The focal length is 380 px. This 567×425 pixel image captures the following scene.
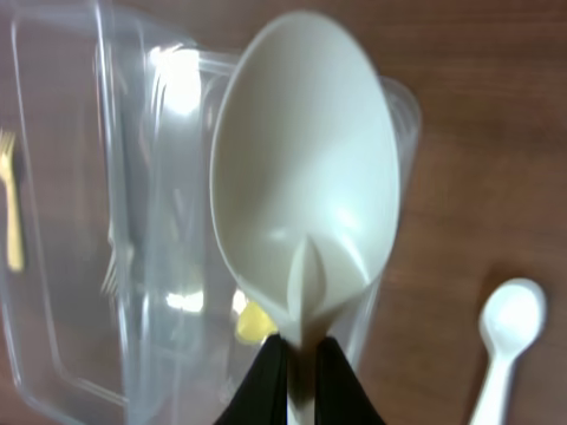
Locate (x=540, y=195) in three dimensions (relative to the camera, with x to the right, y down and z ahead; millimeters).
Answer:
(156, -10, 224)

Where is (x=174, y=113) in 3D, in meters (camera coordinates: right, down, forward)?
(-0.089, -0.081, 0.318)

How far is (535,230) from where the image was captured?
0.751 feet

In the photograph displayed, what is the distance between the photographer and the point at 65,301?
1.437ft

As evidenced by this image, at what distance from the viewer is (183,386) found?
1.282 ft

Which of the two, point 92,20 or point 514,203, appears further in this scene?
point 92,20

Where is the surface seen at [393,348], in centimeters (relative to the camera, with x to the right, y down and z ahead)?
(8.4, 10.4, 28.7)

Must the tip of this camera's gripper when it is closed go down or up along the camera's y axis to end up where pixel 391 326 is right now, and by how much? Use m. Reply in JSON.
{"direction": "down", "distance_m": 0.051}

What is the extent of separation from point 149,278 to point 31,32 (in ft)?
0.832

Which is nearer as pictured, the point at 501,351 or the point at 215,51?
the point at 501,351

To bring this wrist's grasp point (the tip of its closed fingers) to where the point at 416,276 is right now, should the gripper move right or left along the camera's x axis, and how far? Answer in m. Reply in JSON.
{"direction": "right", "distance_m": 0.090}

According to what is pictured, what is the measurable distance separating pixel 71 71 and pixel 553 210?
40.0 centimetres

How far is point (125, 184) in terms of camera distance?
358 millimetres

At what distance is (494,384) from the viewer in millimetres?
251

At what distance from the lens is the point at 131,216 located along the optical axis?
364mm

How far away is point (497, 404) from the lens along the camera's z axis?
0.255 m

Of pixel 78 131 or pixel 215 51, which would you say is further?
pixel 78 131

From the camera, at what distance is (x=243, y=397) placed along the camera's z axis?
0.208 feet

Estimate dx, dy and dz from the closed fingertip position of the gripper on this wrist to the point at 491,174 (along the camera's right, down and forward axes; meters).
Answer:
(0.126, -0.058, 0.137)

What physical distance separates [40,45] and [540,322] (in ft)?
1.526

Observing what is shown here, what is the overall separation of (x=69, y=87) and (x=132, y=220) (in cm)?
13.5

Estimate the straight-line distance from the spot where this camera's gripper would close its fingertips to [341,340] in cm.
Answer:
22.4

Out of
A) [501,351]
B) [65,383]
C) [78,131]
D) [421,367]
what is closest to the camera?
[501,351]

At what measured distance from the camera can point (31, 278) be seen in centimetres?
45.4

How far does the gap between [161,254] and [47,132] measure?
16.9 cm

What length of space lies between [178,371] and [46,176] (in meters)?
0.240

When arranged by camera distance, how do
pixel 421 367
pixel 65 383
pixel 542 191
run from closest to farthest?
pixel 542 191 < pixel 421 367 < pixel 65 383
